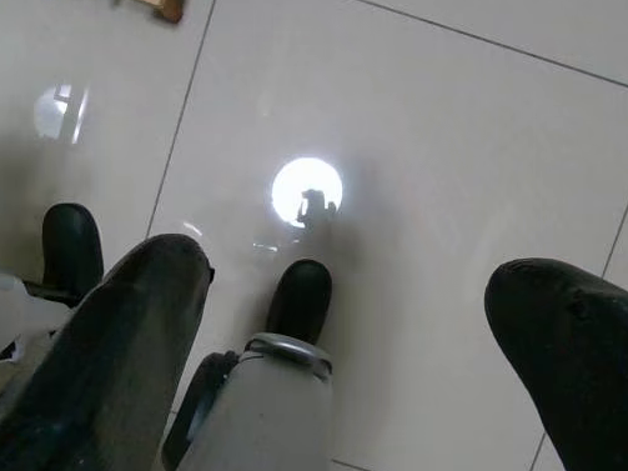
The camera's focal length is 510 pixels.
pixel (x=363, y=321) depth	25.8 inches.
3D distance between pixel (x=427, y=267) and pixel (x=363, y=321)	4.2 inches.
straight-line distance pixel (x=54, y=81) to pixel (x=316, y=246)	15.0 inches.
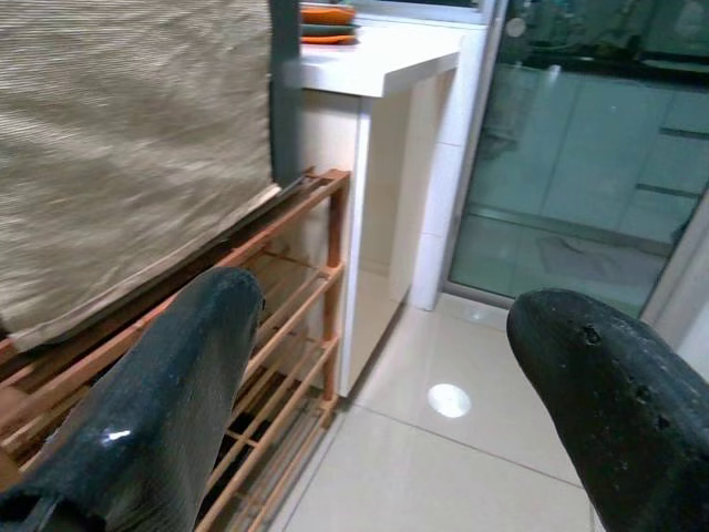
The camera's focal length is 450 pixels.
pixel (x=496, y=122) depth	43.6 inches.
3D distance between pixel (x=393, y=385) and pixel (x=376, y=382)	1.7 inches.
straight-line distance pixel (x=634, y=395) to pixel (x=260, y=57)	18.7 inches.
